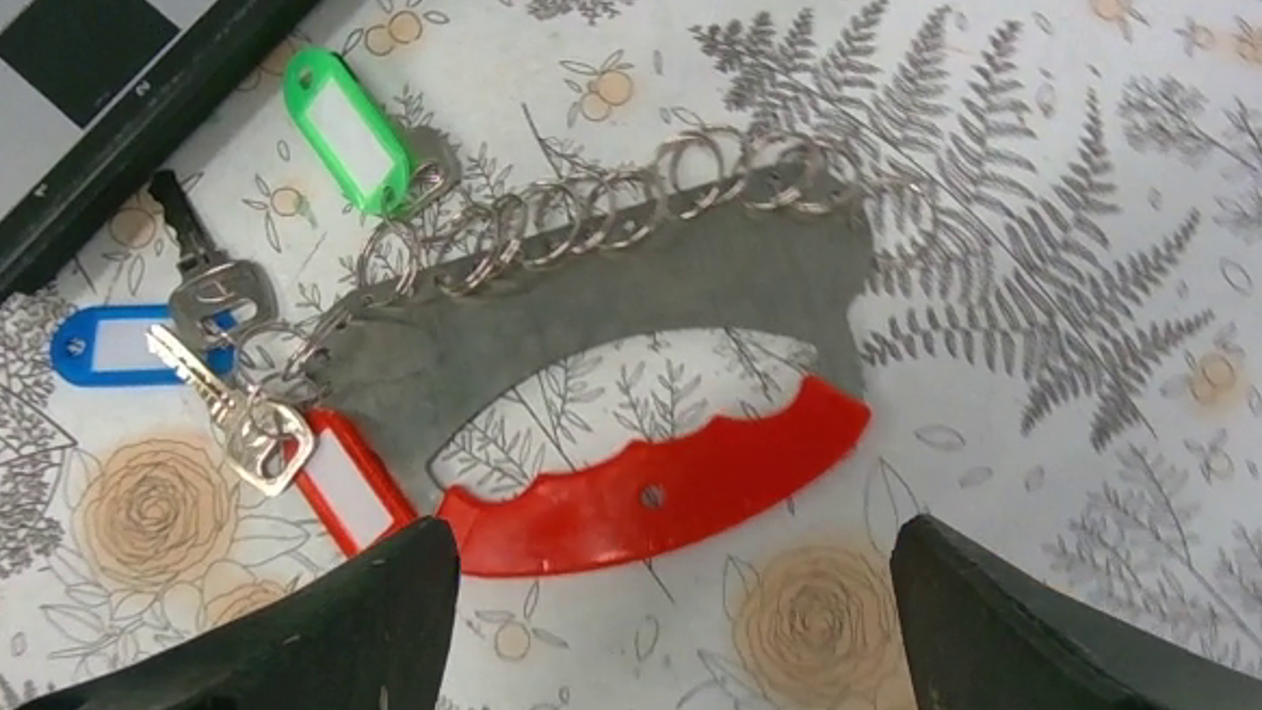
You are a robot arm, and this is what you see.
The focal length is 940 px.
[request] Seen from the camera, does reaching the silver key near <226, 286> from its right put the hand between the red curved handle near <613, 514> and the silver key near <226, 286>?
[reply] Yes.
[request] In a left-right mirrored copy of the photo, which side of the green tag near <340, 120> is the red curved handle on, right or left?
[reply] Left.
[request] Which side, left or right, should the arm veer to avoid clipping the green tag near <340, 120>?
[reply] Right.
